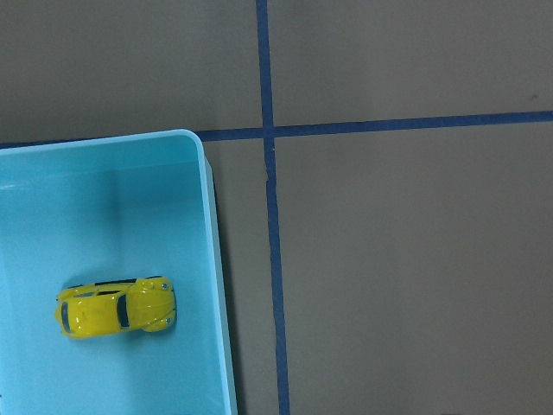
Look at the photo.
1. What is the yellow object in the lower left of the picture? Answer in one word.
Car
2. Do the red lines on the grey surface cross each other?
The lines do cross, but they are dark blue, not red.
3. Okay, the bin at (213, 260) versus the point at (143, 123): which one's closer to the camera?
The bin at (213, 260)
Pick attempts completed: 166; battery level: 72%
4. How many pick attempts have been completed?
166 pick attempts have been completed.
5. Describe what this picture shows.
A yellow toy car sits in a light blue bin on a grey surface marked with crossing dark blue lines.
